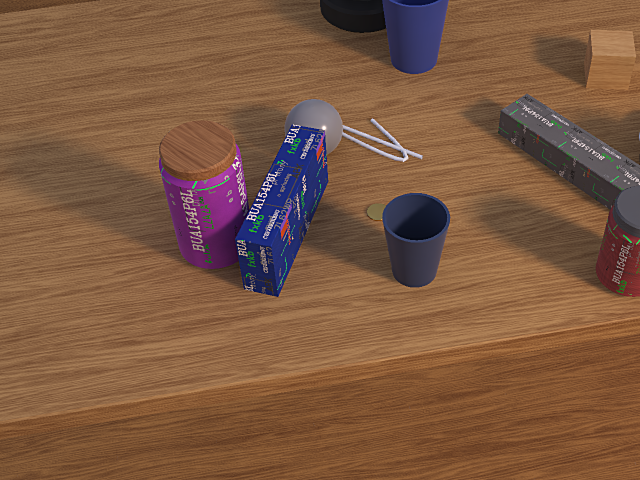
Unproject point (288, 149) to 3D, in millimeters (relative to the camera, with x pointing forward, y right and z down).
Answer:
(1022, -34, -96)

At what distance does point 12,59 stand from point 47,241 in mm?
348

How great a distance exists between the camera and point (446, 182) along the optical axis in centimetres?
109.0

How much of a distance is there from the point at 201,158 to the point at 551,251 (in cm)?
38.1

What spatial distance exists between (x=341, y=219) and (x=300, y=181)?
0.092 metres

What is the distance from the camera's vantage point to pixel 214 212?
953mm

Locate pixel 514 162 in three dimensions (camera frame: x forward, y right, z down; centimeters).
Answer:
(110.5, 22.4, -8.9)

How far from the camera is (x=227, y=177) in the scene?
932 mm

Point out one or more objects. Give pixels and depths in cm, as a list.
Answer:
- box (568, 150): 106.0 cm
- cup (415, 224): 99.1 cm

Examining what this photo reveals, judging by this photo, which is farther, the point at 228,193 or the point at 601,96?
the point at 601,96

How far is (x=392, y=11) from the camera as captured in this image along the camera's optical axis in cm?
115.1

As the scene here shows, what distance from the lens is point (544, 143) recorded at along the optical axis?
107.9 cm

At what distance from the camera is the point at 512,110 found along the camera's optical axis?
1.109m

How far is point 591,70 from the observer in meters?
1.164

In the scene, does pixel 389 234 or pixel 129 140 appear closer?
pixel 389 234

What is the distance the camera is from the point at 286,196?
3.202ft

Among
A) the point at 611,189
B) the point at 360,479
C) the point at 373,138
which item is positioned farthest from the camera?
the point at 360,479

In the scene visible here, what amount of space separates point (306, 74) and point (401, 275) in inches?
14.43
